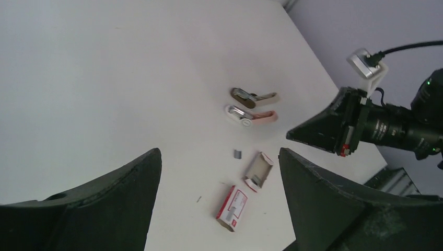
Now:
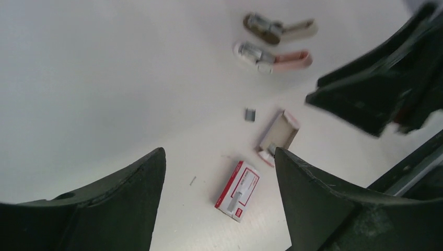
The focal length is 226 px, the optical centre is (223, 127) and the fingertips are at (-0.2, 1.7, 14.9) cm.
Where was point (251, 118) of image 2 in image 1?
[239, 156]
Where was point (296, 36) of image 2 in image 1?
[266, 102]
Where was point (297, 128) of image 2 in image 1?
[272, 165]
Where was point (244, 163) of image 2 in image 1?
[236, 186]
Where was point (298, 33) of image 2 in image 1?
[266, 101]
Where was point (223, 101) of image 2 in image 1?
[218, 143]
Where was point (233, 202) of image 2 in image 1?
[230, 214]
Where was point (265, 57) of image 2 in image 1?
[246, 115]
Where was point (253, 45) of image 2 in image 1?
[237, 107]
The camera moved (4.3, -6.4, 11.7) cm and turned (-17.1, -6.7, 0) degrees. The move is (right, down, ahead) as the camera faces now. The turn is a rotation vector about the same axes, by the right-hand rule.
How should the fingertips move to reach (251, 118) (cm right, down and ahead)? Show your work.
Same point in image 1: (239, 156)
Lens distortion: small
Without the rotation = (239, 156) rotated by (17.1, 6.7, 0) degrees = (266, 88)
Shift in y = 88 − 118 = -30 px
Pixels from centre = 88 − 127 = -39 px
Depth = (focal length × move down − pixels from centre × move ahead) / shift = (226 × (-6.4) − (-39) × 11.7) / (-30) = (-1446.4 − (-456.3)) / (-30) = -990.1 / (-30) = 33.0 cm
Right of the camera = (x − centre x) × depth / focal length = (251 − 223) × 33.0 / 226 = 4.1 cm
Down from the camera = (y − centre y) × depth / focal length = (118 − 127) × 33.0 / 226 = -1.3 cm
Offset = (right, down, depth) − fingertips = (4.1, -1.3, 33.0) − (-0.2, 1.7, 14.9) = (4.3, -3.0, 18.1) cm
Between the fingers? no
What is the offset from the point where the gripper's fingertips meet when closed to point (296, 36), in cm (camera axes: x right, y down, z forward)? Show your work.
Same point in image 1: (266, 102)
Lens distortion: small
Without the rotation = (266, 102) rotated by (17.1, 6.7, 0) degrees = (299, 27)
Shift in y = 27 − 36 = -9 px, too small to triangulate
Depth by eye ≈ 32.8 cm
Right of the camera = (x − centre x) × depth / focal length = (296 − 223) × 32.8 / 226 = 10.6 cm
Down from the camera = (y − centre y) × depth / focal length = (36 − 127) × 32.8 / 226 = -13.2 cm
Offset = (right, down, depth) − fingertips = (10.6, -13.2, 32.8) − (-0.2, 1.7, 14.9) = (10.8, -14.9, 17.9) cm
Between the fingers? no
